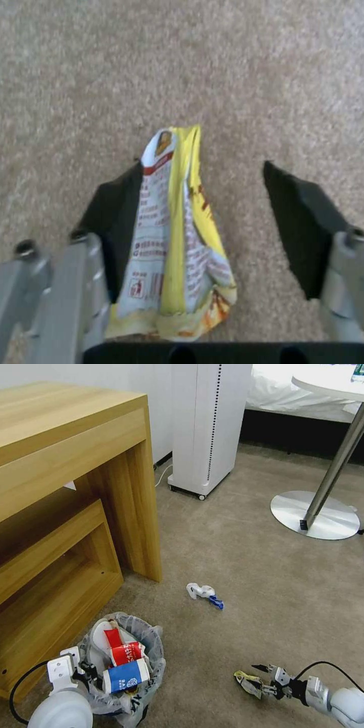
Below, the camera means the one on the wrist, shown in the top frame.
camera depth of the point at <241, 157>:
0.177 meters
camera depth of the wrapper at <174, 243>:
0.128 meters
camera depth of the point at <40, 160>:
0.169 meters
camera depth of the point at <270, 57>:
0.215 meters
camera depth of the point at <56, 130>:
0.178 meters
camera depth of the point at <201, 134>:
0.183 meters
